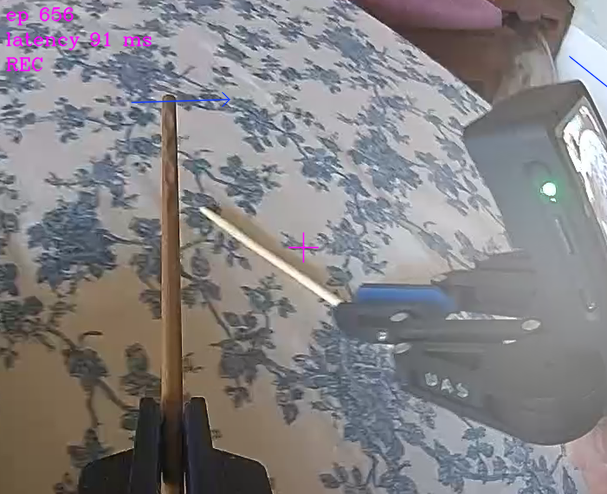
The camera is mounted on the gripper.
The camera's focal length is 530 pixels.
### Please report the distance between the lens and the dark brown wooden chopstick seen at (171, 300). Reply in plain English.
The range from the camera to the dark brown wooden chopstick seen at (171, 300) is 14.8 centimetres.

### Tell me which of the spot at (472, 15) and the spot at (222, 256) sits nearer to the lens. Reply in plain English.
In the depth comparison of the spot at (472, 15) and the spot at (222, 256), the closer one is the spot at (222, 256).

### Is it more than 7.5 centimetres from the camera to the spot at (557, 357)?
yes

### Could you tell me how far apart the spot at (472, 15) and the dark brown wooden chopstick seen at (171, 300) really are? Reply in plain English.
A straight line from the spot at (472, 15) to the dark brown wooden chopstick seen at (171, 300) would be 116.4 centimetres long.

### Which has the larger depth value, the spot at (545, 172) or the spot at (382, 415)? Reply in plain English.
Between the spot at (382, 415) and the spot at (545, 172), the one that lies farther from the camera is the spot at (382, 415).

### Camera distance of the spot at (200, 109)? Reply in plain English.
The distance between the camera and the spot at (200, 109) comes out to 39.1 centimetres.

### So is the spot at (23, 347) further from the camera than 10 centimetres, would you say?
yes

